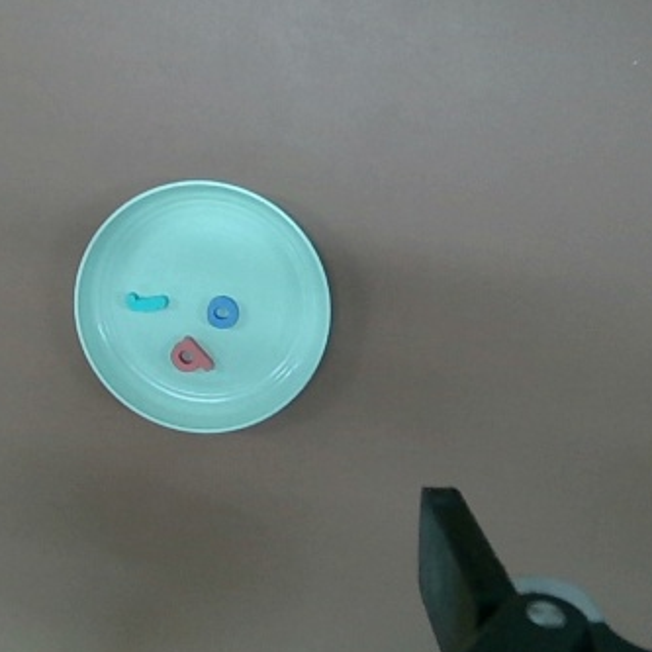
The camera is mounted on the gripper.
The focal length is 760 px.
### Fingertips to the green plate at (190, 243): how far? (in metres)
0.432 metres

